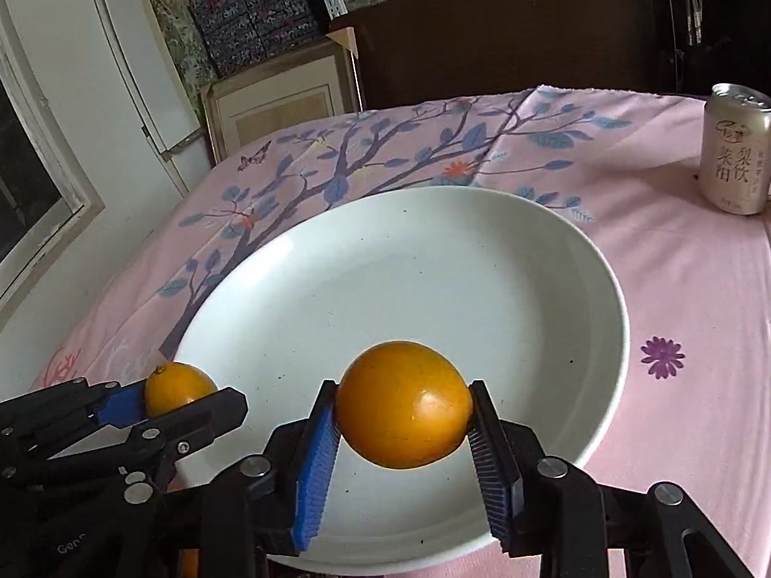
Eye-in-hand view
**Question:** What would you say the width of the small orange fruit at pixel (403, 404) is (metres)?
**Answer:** 0.037 m

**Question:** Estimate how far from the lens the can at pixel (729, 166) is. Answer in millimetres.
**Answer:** 206 mm

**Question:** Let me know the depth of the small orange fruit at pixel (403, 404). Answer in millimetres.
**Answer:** 99 mm

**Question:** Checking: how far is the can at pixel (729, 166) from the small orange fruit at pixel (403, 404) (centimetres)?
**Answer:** 28.1 cm

